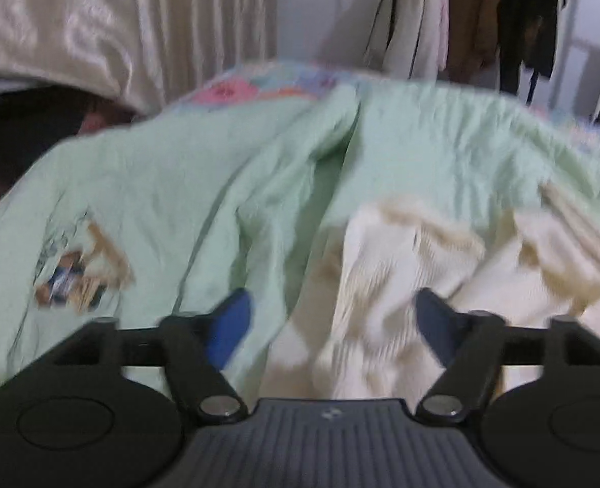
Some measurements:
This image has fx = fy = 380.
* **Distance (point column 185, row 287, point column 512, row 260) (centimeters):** 36.1
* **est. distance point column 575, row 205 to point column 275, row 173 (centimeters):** 42.9
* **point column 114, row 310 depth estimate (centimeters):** 36.8
